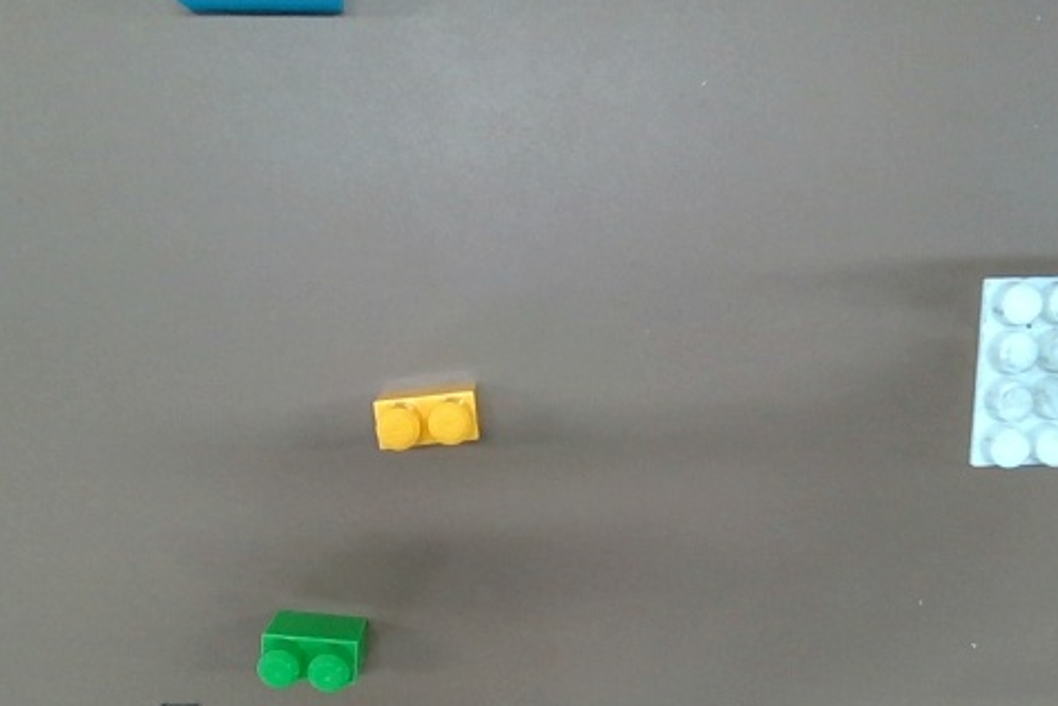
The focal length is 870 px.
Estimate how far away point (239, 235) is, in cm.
54.7
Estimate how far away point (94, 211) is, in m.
0.541
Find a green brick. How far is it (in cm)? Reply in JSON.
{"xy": [315, 649], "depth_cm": 55.9}
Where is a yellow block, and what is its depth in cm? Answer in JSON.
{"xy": [418, 418], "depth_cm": 53.1}
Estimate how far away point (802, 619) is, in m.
0.608
